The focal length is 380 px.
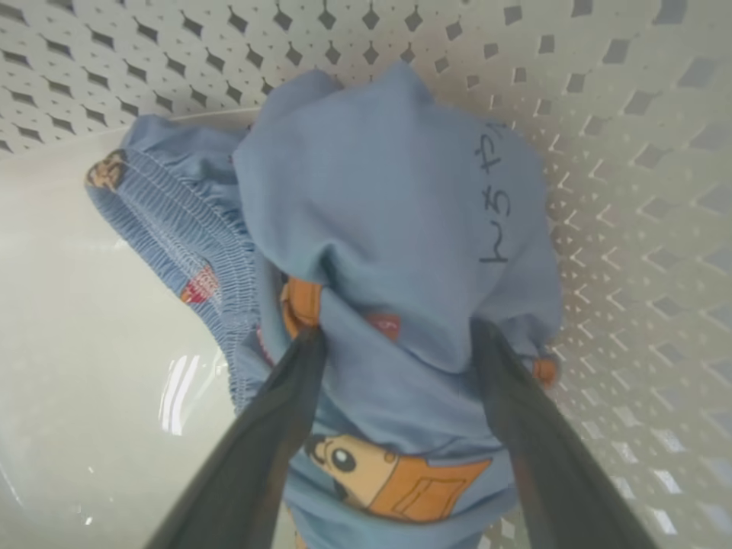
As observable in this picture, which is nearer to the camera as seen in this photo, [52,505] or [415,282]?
[415,282]

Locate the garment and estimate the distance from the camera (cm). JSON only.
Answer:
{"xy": [386, 198], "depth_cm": 8.2}

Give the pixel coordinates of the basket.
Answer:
[685, 229]

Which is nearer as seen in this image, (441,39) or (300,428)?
(300,428)

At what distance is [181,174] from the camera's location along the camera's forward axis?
12.7 centimetres

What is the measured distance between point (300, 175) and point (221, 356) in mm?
114

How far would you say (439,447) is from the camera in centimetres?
9.3

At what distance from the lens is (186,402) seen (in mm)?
176

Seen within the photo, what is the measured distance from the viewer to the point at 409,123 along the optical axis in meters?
0.081

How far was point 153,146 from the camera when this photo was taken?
0.416 ft

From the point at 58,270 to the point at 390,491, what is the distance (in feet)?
0.524

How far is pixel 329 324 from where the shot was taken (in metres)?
0.093

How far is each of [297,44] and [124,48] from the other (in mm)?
47

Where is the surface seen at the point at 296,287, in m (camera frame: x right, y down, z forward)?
(-0.017, 0.003, 0.098)

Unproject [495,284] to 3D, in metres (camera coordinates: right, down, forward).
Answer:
(0.032, 0.002, 0.090)

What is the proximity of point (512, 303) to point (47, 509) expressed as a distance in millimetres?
220

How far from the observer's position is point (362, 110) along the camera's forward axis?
85 millimetres

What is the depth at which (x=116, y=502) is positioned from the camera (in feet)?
0.588

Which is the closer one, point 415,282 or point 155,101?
point 415,282
